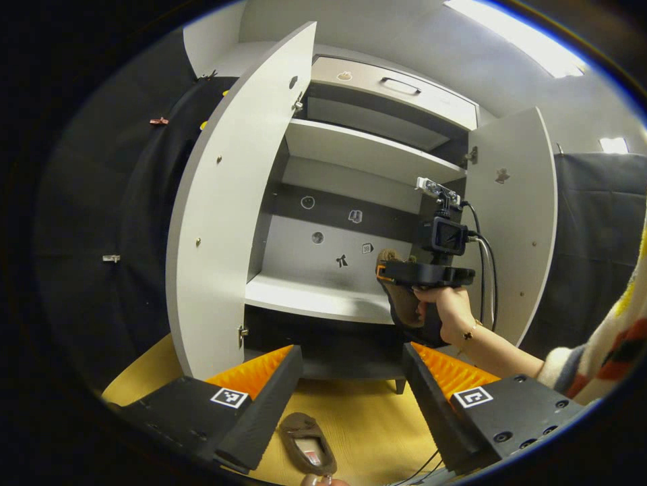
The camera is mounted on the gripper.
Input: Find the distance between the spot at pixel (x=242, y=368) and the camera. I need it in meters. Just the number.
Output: 0.104
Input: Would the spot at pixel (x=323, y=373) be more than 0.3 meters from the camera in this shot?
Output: Yes.
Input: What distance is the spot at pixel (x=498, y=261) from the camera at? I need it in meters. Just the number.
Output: 0.309
